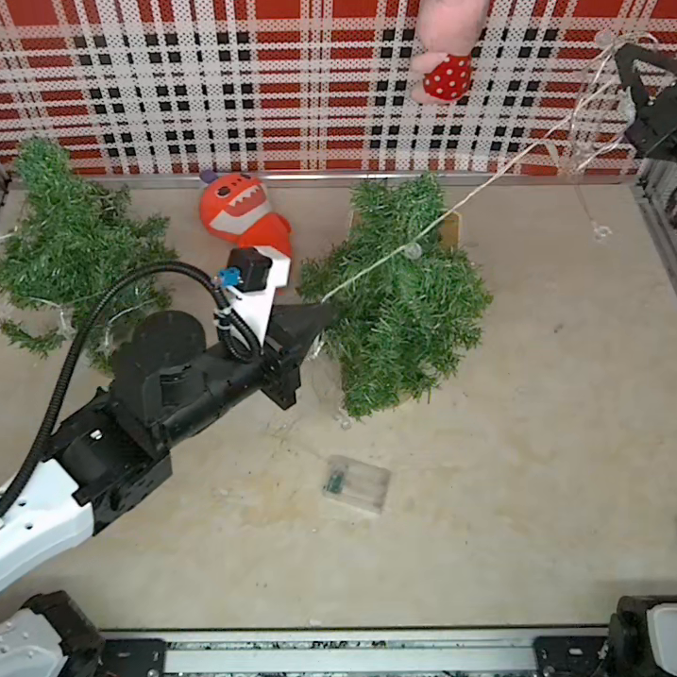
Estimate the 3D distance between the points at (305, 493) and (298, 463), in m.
0.040
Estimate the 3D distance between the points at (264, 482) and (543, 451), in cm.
36.9
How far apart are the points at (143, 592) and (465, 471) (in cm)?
42.4
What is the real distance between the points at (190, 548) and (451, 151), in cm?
80.8
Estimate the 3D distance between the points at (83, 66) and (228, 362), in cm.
69.3
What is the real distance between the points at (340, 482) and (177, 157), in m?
0.664
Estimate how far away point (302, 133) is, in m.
1.237
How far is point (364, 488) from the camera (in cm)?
88.3
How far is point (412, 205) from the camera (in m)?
0.692
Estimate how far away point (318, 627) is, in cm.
78.4
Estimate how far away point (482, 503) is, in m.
0.877
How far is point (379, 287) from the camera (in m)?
0.778
